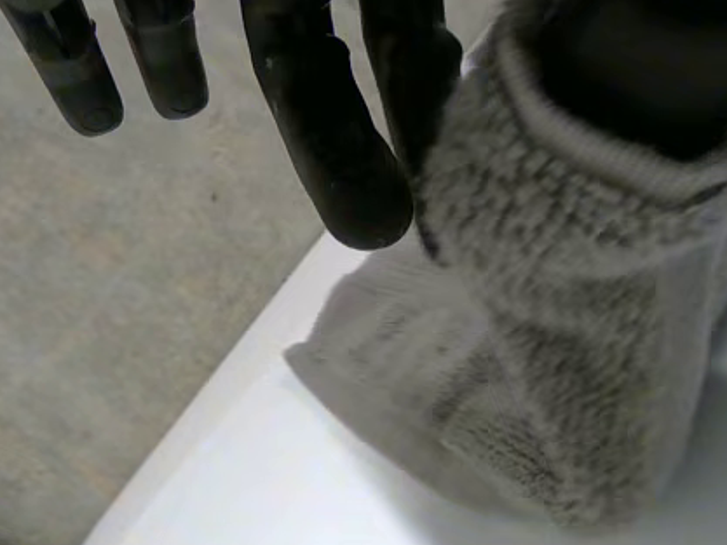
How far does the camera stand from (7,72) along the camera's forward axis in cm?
57.1

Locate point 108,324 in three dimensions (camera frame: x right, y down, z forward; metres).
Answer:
(-0.226, 0.047, 0.612)

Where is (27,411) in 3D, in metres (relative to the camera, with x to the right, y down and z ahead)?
(-0.295, 0.123, 0.598)

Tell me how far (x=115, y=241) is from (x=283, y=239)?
0.487ft

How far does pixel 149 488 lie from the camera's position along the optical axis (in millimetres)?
557

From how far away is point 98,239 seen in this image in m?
0.60

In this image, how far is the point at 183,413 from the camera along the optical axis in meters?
0.63

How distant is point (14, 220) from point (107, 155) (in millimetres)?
94

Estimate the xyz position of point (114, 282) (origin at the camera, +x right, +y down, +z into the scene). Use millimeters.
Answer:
(-220, 10, 610)

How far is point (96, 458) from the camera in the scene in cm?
61.8

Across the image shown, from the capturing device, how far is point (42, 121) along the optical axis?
1.910 ft

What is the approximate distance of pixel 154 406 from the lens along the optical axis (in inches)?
24.75

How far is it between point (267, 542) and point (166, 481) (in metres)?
0.25

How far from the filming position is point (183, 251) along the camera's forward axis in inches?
24.62

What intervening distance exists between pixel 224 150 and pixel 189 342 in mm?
178

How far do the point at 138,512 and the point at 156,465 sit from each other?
5.7 cm

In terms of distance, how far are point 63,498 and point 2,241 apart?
0.24 m

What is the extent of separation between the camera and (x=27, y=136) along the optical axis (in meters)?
0.58

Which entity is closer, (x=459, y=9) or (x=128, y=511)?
(x=128, y=511)
